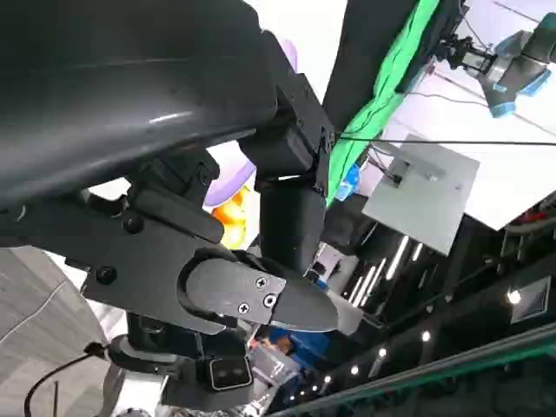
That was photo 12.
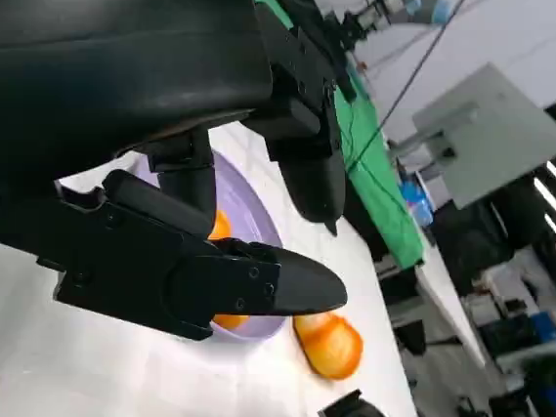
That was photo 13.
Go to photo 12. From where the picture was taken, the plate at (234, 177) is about 44 centimeters away.
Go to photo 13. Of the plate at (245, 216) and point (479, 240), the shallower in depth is the plate at (245, 216).
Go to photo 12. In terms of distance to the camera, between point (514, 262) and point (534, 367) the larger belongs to point (514, 262).
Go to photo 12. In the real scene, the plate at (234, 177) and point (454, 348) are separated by 348 centimeters, point to point.
